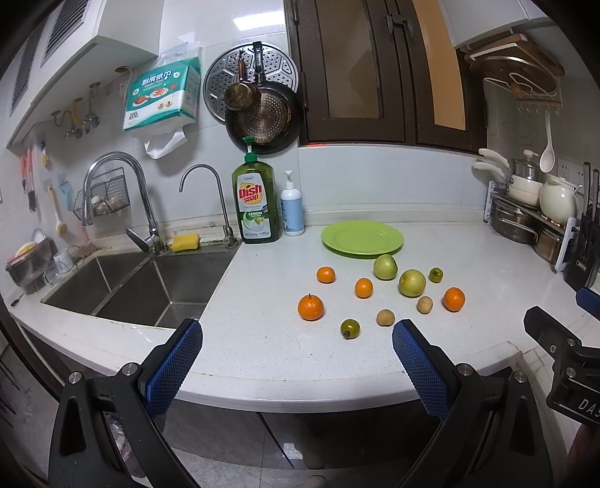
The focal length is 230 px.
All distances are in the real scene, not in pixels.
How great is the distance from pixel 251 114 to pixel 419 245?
1.930 ft

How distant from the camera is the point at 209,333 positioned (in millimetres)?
344

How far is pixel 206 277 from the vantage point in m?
0.706

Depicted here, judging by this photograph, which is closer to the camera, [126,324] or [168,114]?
[126,324]

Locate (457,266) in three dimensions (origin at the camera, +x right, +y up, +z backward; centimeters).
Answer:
(37.8, -2.7, -44.9)

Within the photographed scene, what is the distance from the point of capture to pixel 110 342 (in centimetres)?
30.8

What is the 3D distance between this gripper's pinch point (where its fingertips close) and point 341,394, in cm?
17.7

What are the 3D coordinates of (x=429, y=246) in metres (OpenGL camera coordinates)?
(0.356, 0.023, -0.549)

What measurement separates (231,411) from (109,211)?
2.685 ft

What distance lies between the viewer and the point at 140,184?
58.7 cm

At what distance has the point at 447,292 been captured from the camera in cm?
33.4

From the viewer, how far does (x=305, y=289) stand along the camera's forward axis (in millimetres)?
437

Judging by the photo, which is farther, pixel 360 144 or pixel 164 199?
pixel 164 199

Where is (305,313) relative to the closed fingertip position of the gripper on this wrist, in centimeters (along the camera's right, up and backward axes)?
(1.2, -5.6, -21.8)

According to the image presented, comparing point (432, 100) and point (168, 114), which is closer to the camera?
point (168, 114)

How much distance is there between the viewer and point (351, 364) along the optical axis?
0.275 metres

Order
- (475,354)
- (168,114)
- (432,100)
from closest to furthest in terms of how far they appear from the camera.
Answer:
1. (475,354)
2. (168,114)
3. (432,100)

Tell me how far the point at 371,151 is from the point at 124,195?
90.5 centimetres

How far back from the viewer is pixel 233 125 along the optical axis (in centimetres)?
57.1

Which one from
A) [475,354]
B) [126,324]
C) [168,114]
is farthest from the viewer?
[168,114]

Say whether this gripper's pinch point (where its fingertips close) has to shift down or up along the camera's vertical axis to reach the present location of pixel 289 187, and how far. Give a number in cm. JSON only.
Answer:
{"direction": "up", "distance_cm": 22.2}

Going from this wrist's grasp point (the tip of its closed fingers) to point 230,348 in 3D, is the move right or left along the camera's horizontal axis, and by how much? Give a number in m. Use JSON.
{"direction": "left", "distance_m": 0.100}

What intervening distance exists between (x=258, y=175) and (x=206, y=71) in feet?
1.390

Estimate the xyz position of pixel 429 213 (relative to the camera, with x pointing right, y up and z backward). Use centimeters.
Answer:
(45.8, 14.6, -69.6)

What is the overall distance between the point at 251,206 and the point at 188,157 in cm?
31.0

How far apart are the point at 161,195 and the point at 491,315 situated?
995mm

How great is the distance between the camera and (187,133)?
0.610 meters
